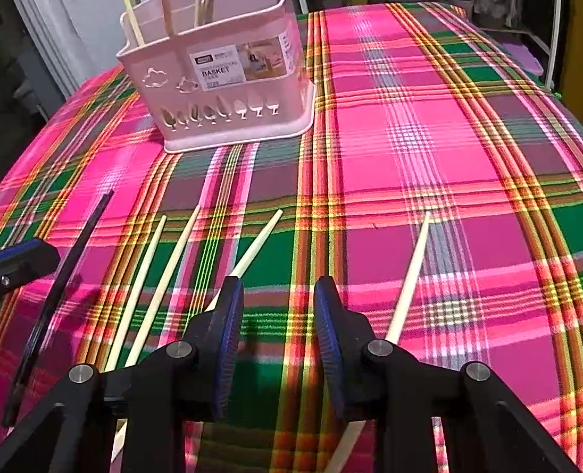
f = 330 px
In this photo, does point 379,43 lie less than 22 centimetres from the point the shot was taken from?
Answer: Nope.
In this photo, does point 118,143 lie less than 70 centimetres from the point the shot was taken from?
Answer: Yep.
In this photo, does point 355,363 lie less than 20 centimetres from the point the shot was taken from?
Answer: Yep.
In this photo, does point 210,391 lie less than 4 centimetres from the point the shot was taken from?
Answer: Nope.
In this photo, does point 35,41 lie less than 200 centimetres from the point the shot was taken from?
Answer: Yep.
